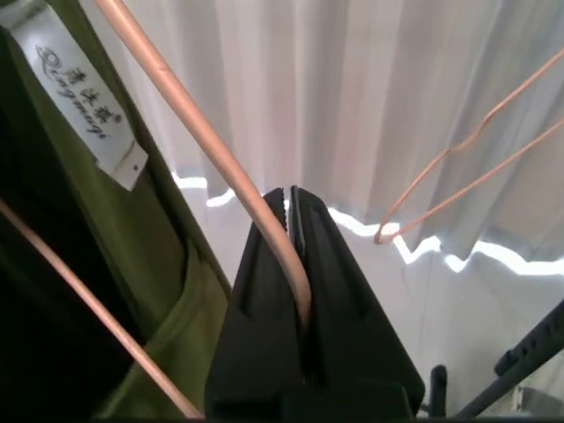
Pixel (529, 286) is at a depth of 4.4 ft.
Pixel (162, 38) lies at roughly 4.0 ft from the camera.
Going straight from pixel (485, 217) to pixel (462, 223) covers 0.3 ft.
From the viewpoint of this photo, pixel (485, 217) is 4.1 ft away.
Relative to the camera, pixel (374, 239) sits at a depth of 4.9 ft.
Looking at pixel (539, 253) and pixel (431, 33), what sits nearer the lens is pixel (431, 33).
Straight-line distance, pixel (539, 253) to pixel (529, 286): 0.4 ft.
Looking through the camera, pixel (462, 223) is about 4.3 ft away.
